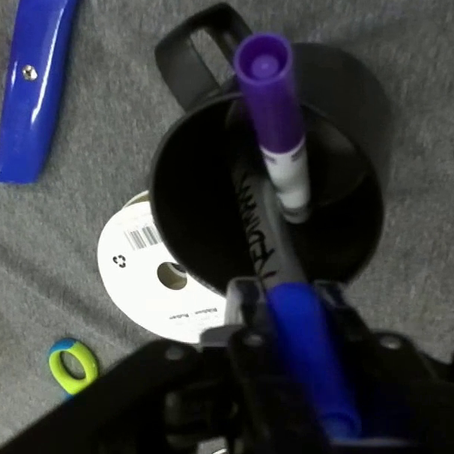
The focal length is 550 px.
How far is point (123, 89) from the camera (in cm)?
30.2
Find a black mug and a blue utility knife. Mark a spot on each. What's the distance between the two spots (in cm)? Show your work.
Black mug: at (195, 184), depth ≈ 22.4 cm
Blue utility knife: at (35, 108), depth ≈ 31.6 cm
Gap in the image plane ≈ 10.8 cm
Depth gap = 31.6 − 22.4 = 9.2 cm
Straight-line distance = √(gap in the image plane² + depth gap²) = √(10.8² + 9.2²) = 14.2 cm
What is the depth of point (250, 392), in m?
0.100
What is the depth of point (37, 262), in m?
0.397
